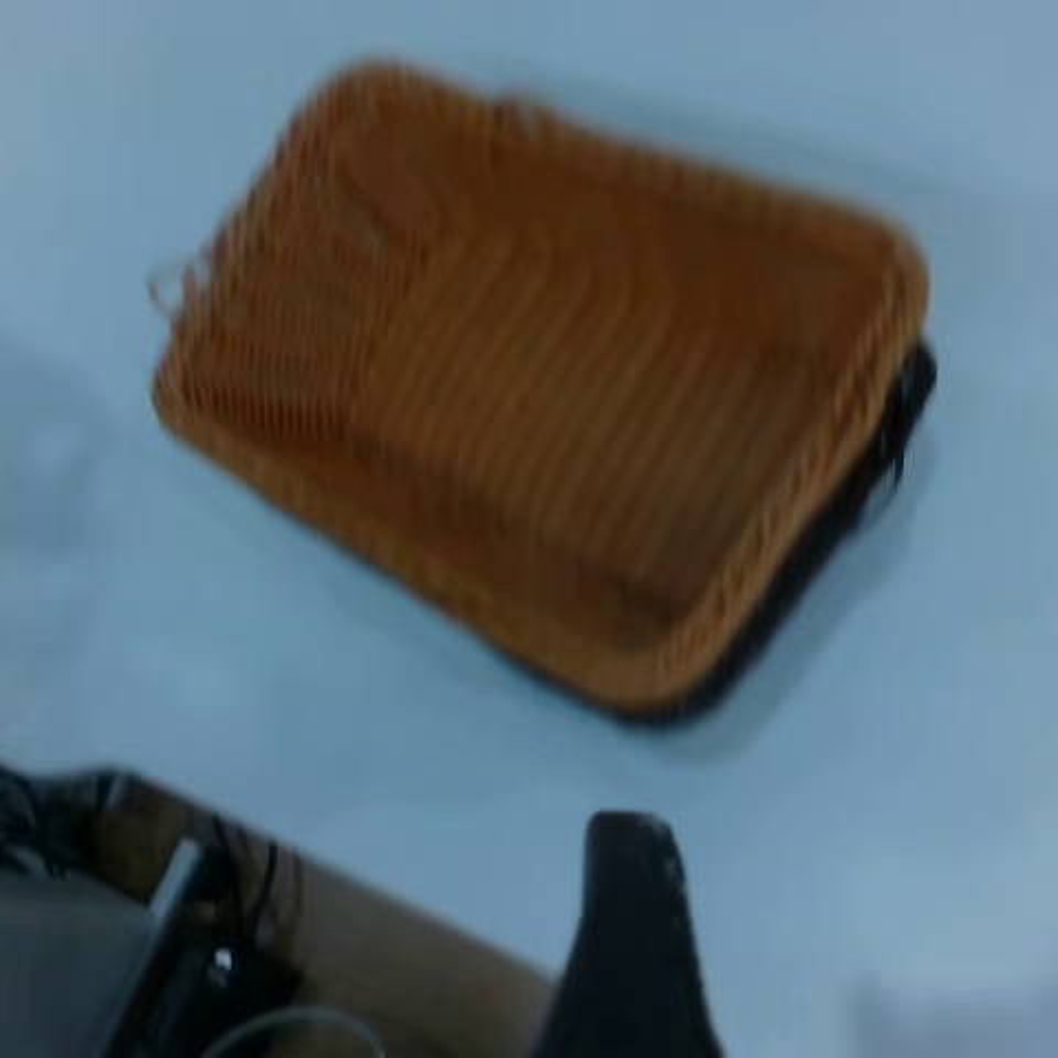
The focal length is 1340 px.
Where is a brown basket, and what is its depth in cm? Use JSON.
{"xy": [563, 369], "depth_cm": 65.7}
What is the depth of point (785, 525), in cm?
48.6
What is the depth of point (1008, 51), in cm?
65.5
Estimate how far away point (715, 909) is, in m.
0.104
